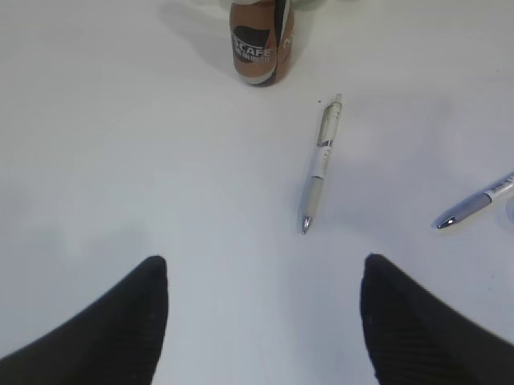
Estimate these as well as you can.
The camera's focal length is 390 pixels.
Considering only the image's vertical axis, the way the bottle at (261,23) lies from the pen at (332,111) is up.
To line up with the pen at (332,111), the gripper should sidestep right.
